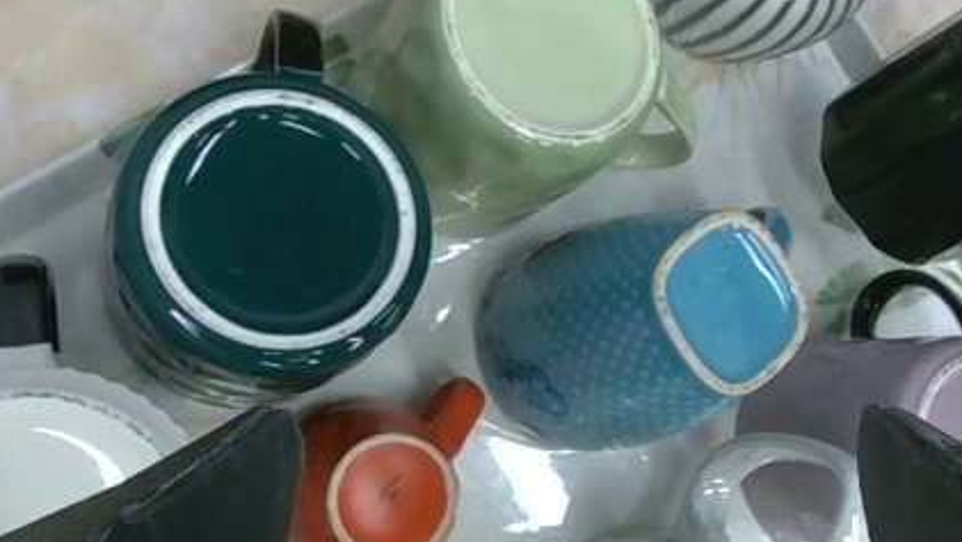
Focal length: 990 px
Prompt: With the camera held level facing south, which way from centre lies the blue mug located at [640, 316], east or west?
Response: west

Prompt: If someone looked at this image through the back of the sheet, on which side of the small orange mug located at [378, 451] would they see the blue mug located at [640, 316], left or right?
Response: left

Prompt: Is the pixel column number of the dark teal mug located at [270, 206] higher than that of the image's centre column?
Response: no

